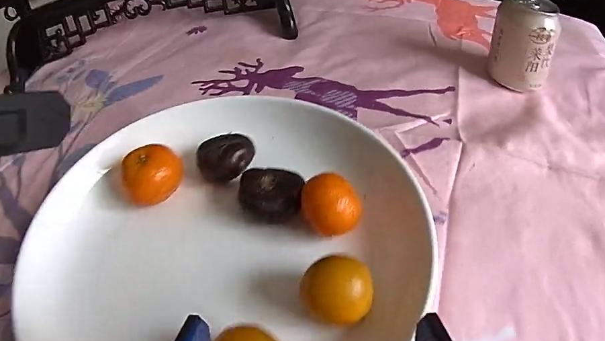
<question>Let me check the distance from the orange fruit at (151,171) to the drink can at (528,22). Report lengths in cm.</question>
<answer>Around 33.2 cm, point to point.</answer>
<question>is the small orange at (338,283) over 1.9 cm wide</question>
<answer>yes</answer>
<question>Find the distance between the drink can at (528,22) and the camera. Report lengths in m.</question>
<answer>Roughly 0.304 m.</answer>
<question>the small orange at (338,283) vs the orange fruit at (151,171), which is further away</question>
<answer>Probably the orange fruit.</answer>
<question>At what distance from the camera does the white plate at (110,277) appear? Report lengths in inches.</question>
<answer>I'd estimate 9.4 in.</answer>
